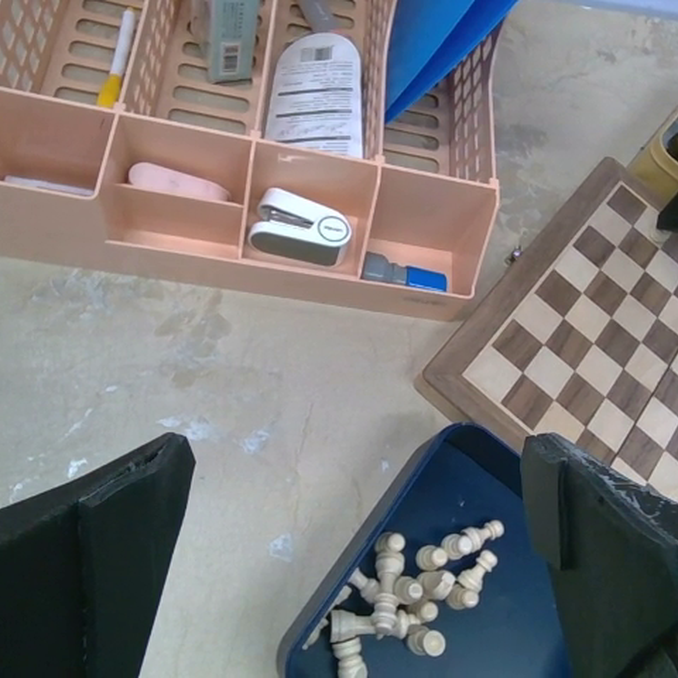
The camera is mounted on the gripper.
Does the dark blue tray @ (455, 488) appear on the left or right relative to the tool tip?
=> right
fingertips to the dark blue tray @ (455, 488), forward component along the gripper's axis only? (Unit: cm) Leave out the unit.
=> 12.7
